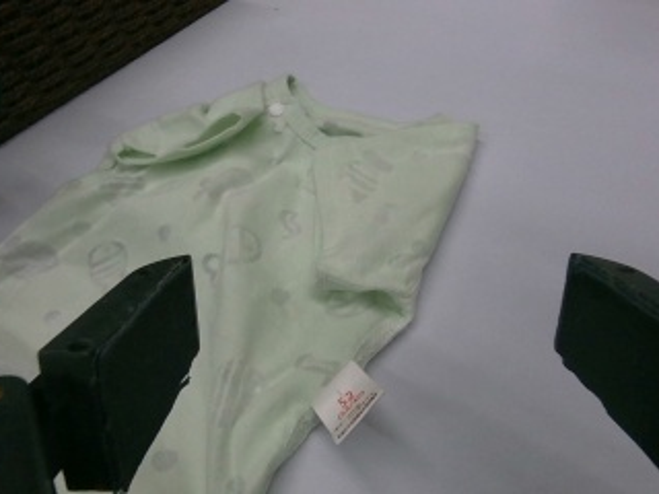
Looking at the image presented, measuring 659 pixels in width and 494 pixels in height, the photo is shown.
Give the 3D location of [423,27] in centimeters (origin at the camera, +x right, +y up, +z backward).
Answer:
(6.7, 15.7, -31.7)

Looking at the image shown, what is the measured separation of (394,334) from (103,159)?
0.202m

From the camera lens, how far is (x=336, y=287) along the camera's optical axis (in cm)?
18.6

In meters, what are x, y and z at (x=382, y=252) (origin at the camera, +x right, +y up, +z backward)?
(0.023, -0.002, -0.193)

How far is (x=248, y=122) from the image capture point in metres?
0.262

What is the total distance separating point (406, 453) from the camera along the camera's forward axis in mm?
141

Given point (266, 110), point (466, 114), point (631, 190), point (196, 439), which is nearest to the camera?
point (196, 439)

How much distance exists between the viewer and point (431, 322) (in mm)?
169

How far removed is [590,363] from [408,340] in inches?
3.29

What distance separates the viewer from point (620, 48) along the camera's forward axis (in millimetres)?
258

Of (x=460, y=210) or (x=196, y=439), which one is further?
(x=460, y=210)

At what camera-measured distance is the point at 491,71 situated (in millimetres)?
267

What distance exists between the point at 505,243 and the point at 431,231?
0.102 feet

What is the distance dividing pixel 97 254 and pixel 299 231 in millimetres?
104

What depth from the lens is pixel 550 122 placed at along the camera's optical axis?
0.228 meters

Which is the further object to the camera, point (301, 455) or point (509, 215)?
point (509, 215)

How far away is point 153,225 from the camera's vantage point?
23.3 centimetres

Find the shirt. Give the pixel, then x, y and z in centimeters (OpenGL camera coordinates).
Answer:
(244, 256), at (-3.9, -0.4, -20.7)
